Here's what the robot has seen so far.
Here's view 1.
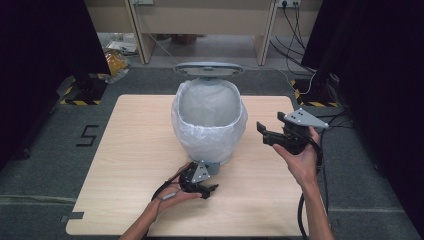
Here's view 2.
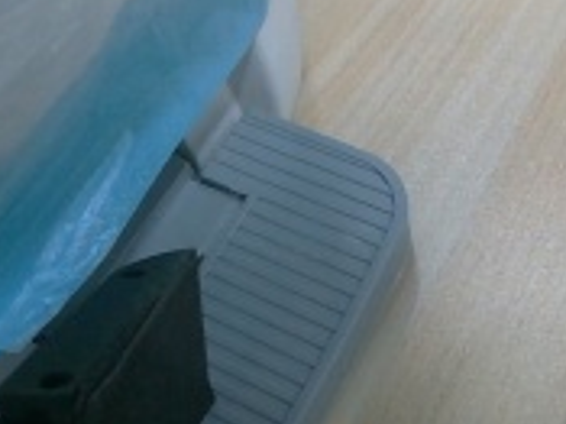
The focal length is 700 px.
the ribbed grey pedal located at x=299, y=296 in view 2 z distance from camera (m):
0.12
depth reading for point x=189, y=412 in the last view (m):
0.09
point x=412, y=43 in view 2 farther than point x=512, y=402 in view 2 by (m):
0.05
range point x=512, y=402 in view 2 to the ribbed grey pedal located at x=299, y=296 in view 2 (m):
0.04
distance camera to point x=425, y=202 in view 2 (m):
0.13
